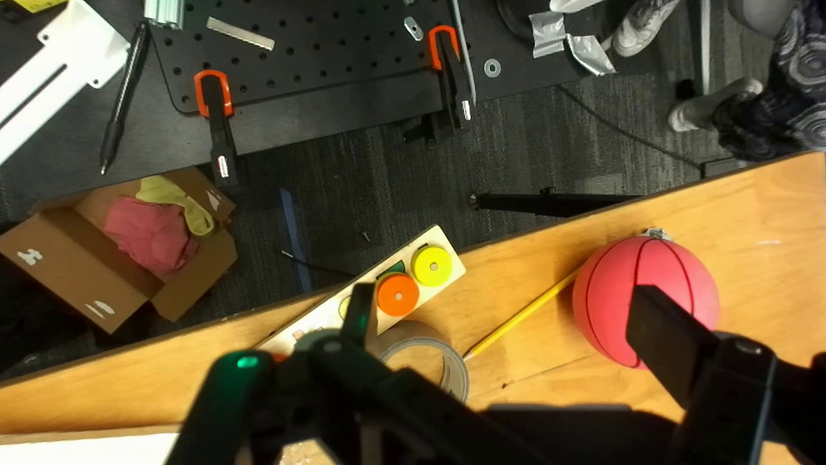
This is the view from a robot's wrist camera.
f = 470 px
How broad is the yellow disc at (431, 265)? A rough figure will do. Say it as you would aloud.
four centimetres

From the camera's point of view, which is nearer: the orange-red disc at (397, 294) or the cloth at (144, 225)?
the orange-red disc

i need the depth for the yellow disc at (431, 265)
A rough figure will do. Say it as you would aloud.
forty-two centimetres

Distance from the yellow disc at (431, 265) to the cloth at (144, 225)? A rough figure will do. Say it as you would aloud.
ninety-five centimetres

